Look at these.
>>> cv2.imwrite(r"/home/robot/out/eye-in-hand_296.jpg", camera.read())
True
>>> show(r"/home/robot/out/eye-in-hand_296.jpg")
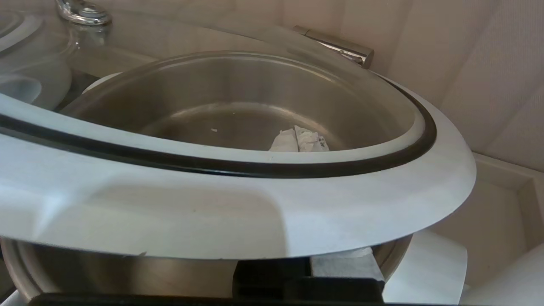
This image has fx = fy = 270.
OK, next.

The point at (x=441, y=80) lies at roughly 12.7 in from the camera.
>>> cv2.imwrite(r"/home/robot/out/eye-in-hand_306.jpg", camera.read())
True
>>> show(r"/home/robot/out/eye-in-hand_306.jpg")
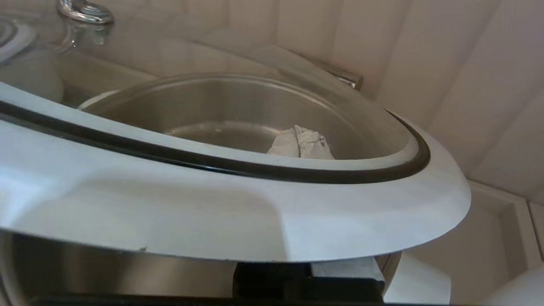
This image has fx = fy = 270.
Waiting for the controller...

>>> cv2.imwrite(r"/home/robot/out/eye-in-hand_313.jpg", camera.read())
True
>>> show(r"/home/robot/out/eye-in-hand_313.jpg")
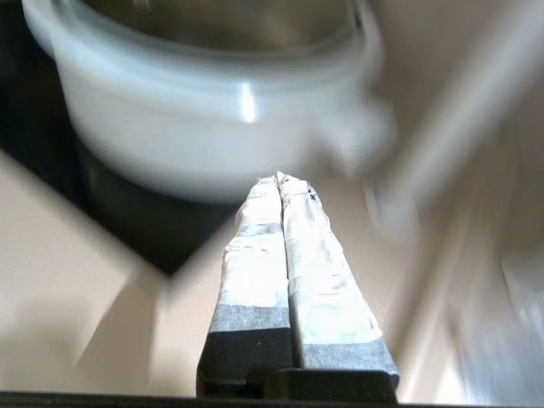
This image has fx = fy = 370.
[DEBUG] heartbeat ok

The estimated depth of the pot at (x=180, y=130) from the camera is 11.6 in.
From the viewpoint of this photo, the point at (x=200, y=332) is 9.5 in away.
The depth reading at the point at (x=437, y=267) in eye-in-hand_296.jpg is 7.0 in.
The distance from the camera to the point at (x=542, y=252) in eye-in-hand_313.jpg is 14.8 in.
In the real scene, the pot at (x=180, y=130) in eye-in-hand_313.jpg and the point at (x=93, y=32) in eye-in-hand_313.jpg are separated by 3.9 in, point to point.
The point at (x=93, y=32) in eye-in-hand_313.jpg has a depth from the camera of 10.6 in.
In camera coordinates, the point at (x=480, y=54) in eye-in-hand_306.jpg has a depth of 11.2 in.
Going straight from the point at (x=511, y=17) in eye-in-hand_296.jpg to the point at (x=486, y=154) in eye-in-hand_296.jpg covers 6.5 in.
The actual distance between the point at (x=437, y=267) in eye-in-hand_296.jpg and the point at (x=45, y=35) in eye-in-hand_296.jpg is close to 23.0 in.
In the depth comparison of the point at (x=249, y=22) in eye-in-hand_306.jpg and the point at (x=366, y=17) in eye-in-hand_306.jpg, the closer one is the point at (x=366, y=17) in eye-in-hand_306.jpg.
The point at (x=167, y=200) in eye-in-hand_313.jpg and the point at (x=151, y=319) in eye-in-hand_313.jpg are 4.6 in apart.
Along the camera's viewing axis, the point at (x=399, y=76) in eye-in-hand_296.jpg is 13.5 in out.
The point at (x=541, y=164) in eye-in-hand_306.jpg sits 12.5 in from the camera.
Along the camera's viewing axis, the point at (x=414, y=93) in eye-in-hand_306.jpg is 13.2 in out.
